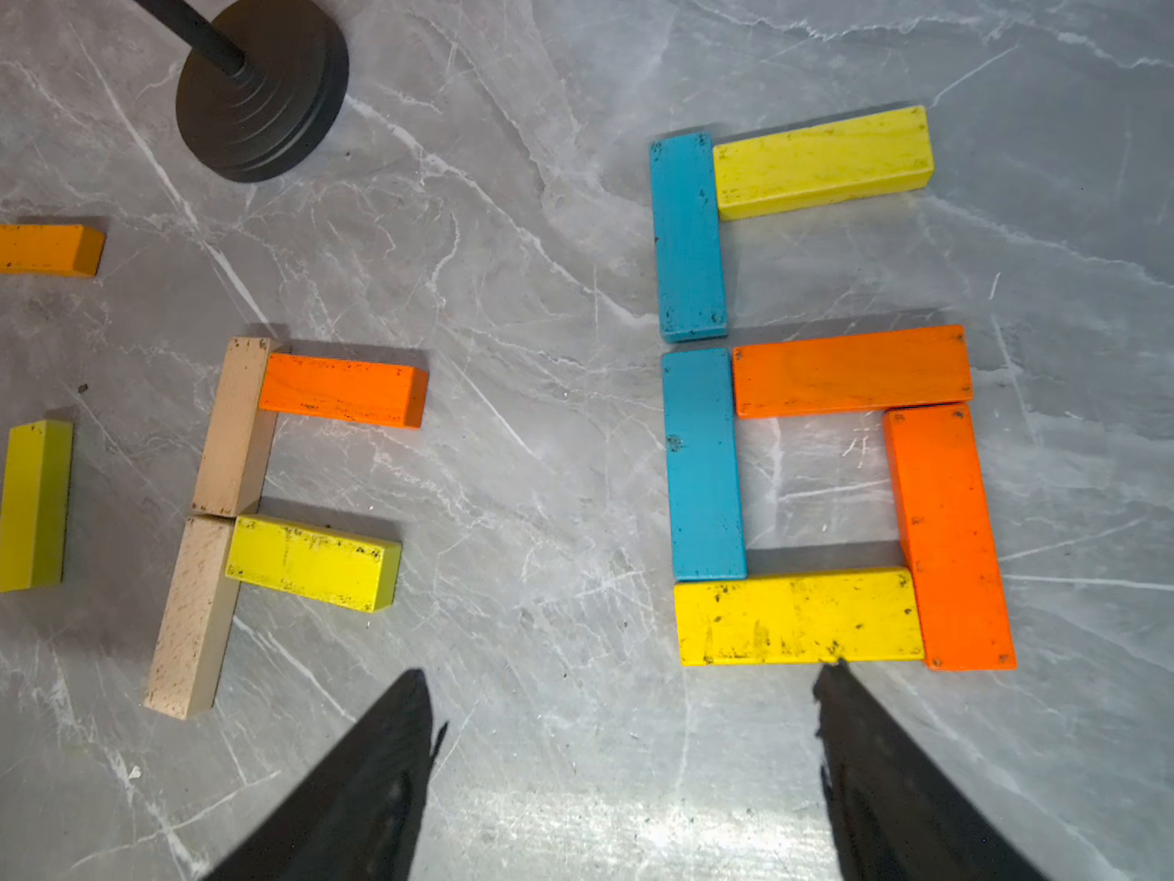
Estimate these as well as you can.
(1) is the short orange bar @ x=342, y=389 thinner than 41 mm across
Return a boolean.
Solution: true
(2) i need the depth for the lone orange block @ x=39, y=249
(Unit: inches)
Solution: ~13.6 in
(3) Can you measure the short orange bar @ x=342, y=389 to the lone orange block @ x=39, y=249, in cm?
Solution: ~26.1 cm
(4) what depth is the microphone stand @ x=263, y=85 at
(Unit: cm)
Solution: ~31.4 cm
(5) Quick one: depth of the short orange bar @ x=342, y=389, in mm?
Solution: ~273 mm
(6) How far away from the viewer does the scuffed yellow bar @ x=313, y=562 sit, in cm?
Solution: ~26.0 cm
